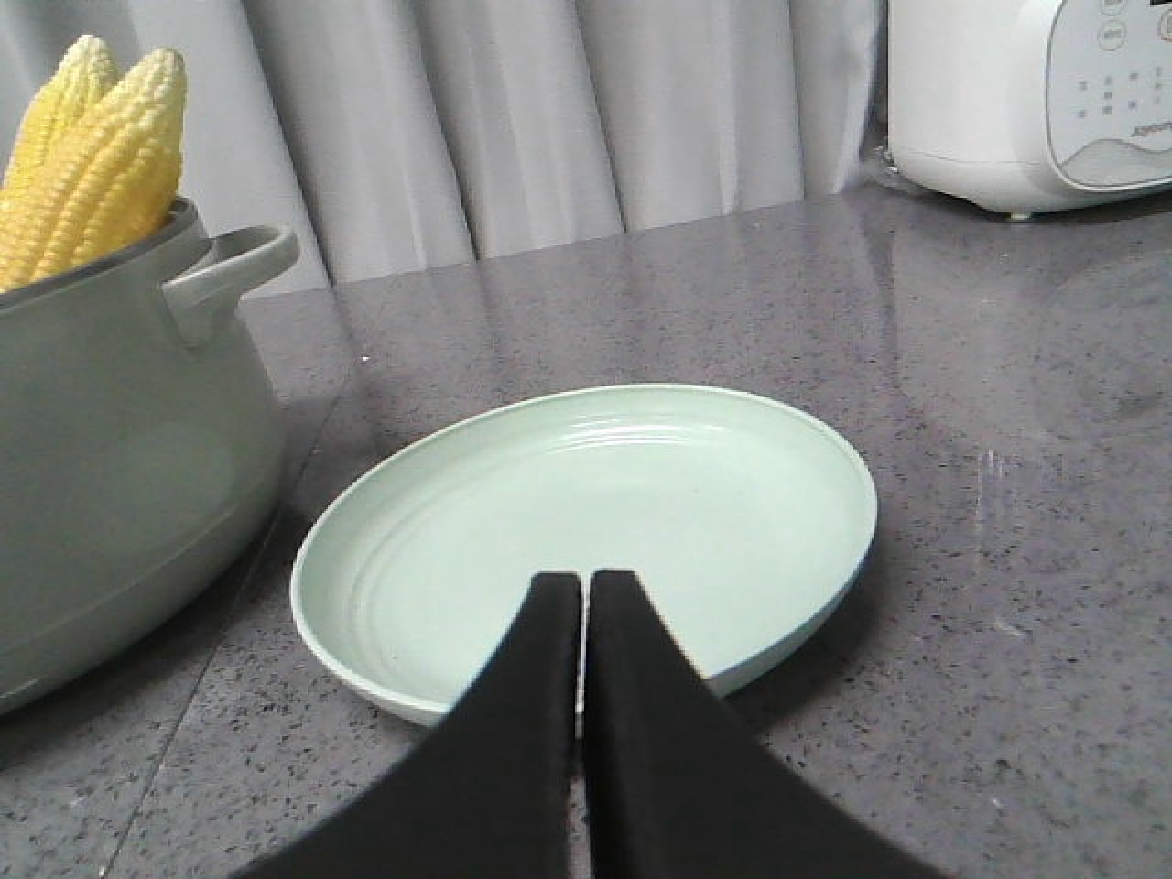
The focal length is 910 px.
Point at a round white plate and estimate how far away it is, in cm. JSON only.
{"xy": [718, 493], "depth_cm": 34.8}
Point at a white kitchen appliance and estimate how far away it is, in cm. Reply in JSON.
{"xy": [1031, 105], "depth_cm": 55.1}
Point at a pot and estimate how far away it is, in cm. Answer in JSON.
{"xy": [143, 440], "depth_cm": 30.5}
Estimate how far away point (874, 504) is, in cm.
28.6
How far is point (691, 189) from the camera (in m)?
0.776
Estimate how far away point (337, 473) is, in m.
0.445
